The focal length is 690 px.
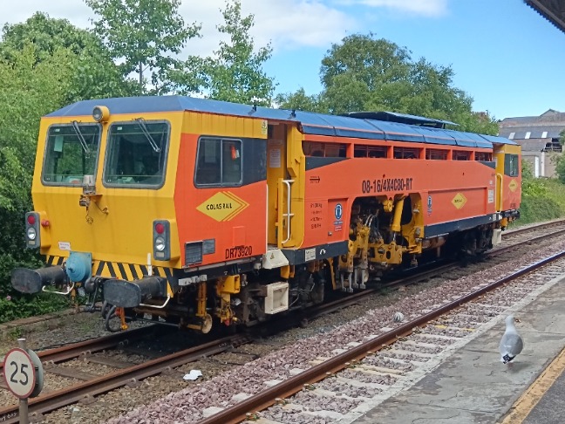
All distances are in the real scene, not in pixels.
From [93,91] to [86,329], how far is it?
5.82 metres

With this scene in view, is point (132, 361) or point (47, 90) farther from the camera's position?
point (47, 90)

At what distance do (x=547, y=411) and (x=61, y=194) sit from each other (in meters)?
5.99

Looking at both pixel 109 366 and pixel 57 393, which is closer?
pixel 57 393

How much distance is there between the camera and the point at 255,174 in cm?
893

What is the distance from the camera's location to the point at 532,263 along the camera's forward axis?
1628cm

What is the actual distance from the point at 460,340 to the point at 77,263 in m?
4.97

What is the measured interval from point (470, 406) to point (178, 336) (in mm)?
4731

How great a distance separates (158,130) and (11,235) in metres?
4.75

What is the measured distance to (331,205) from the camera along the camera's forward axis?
10517mm

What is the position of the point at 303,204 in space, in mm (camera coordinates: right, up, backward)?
(294, 103, -9684)

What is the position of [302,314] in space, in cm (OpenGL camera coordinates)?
(31, -163, -1105)

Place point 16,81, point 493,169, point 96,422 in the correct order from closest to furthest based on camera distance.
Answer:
1. point 96,422
2. point 16,81
3. point 493,169

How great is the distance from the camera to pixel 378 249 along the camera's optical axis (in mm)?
12929

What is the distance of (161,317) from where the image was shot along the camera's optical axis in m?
9.15

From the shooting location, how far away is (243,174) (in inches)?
343

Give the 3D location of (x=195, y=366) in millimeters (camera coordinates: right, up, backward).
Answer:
(-1066, -1900, -8443)

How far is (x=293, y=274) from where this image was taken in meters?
9.94

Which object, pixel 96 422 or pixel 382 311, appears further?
pixel 382 311

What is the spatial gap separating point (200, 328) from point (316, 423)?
2918 mm

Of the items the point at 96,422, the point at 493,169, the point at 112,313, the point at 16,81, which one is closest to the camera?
the point at 96,422

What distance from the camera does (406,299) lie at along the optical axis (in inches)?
488

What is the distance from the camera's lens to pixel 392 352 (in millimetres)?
8780
